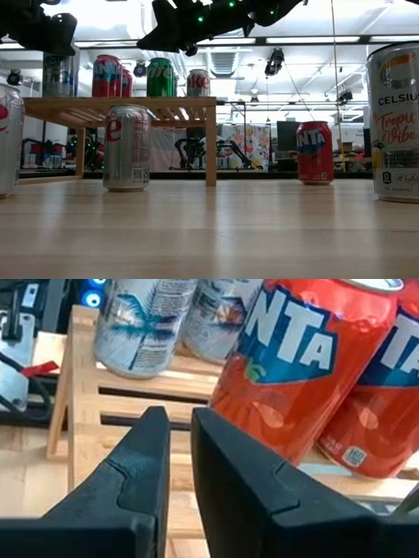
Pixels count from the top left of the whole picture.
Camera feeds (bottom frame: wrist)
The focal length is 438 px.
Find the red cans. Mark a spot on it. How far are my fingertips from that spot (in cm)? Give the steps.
Where the fingertips would meet: at (189, 429), depth ≈ 10.9 cm
Red cans: at (310, 366), depth ≈ 20.3 cm
Forward = object depth - fingertip depth = 20.3 - 10.9 = 9.4 cm
Right of the fingertips ≈ 6.6 cm
Down from the fingertips ≈ -1.3 cm
Total distance = sqrt(forward^2 + right^2 + down^2) = sqrt(9.4^2 + 6.6^2 + (-1.3)^2) = 11.6 cm
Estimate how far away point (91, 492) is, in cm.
6.5
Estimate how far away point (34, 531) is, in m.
0.035
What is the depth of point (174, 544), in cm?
20.1
